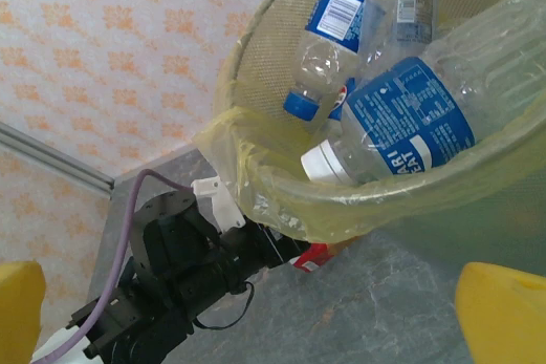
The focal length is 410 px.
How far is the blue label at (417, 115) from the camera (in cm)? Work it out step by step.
Real size ≈ 4.5 cm
Edge pixels: (374, 144), (450, 94)
Size in the image = √((450 − 374)² + (144 − 94)²) = 91 px
Distance from the camera = focal length × real size / size in the image = 410 × 4.5 / 91 = 20.3 cm
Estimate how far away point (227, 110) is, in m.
0.317
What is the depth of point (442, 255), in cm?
35.0
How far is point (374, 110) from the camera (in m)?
0.222
